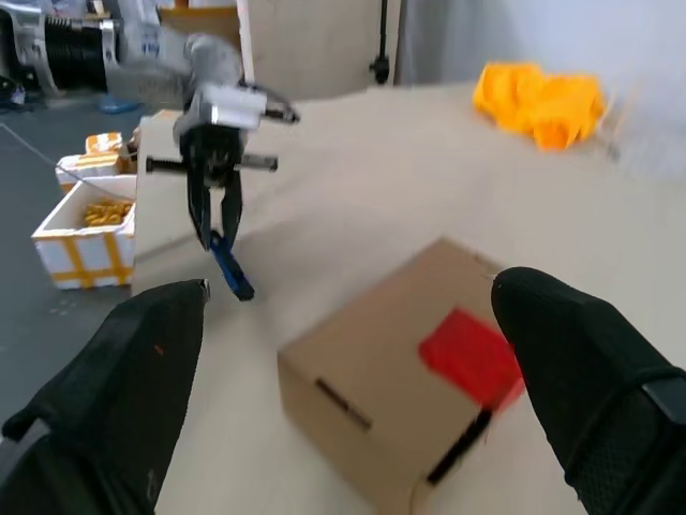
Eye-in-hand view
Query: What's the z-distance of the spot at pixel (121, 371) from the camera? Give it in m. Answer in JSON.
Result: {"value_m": 0.062}
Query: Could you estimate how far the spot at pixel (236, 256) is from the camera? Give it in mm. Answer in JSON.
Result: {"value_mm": 383}
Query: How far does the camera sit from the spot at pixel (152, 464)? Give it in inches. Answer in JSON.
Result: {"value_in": 2.7}
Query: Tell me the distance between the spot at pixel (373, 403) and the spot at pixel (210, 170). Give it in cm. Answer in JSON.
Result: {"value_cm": 22.4}
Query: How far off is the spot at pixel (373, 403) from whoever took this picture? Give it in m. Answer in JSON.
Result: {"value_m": 0.192}
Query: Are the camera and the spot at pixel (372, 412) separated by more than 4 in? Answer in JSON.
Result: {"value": true}
